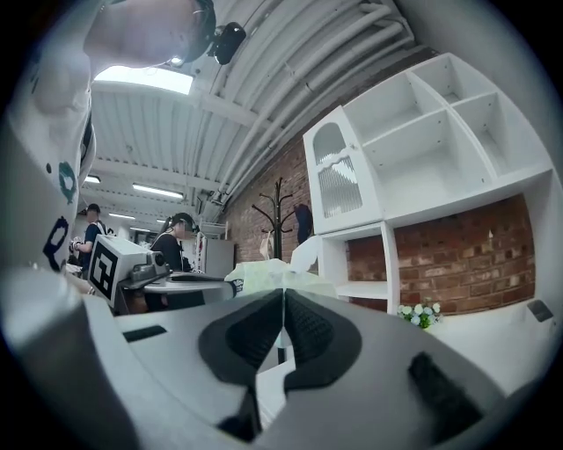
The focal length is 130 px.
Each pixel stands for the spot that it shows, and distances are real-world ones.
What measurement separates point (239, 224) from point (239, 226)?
3.6 centimetres

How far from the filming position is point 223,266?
7.150 feet

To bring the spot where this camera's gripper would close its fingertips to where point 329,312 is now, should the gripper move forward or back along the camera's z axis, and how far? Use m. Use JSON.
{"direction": "back", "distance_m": 0.038}

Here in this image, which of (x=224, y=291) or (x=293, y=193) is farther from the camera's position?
(x=293, y=193)

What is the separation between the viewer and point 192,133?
1579mm

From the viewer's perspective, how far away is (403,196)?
0.508 meters

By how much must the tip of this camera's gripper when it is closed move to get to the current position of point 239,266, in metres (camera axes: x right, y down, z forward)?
(-0.047, -0.002, 0.048)

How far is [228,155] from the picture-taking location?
2.154 meters

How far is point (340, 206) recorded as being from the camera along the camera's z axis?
0.526 m

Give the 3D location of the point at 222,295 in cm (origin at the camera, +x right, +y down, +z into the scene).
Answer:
(-6.9, 7.9, 13.1)

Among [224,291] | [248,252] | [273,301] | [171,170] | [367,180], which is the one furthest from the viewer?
[171,170]

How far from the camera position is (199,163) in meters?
2.294

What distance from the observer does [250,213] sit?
2155 mm

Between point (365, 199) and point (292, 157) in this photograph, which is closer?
point (365, 199)

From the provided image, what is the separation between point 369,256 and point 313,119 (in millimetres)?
1416

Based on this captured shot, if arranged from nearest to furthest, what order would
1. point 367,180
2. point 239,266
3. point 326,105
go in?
1. point 239,266
2. point 367,180
3. point 326,105

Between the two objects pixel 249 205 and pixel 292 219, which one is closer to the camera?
pixel 292 219

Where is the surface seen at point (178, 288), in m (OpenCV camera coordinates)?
(-0.110, 0.067, 0.110)

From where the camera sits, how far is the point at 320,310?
0.073m

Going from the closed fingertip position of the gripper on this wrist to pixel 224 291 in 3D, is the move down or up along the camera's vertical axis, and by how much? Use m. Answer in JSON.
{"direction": "down", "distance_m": 0.022}

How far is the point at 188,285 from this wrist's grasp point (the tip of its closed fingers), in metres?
0.101

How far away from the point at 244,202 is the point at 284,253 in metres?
1.517

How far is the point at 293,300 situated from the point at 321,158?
698 mm

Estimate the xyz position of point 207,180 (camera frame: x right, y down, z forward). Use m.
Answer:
(-1.826, -1.065, 2.839)

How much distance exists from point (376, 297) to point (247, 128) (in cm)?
227.0

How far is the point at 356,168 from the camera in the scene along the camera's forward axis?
1.545 feet

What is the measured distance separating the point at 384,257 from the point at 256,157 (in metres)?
1.929
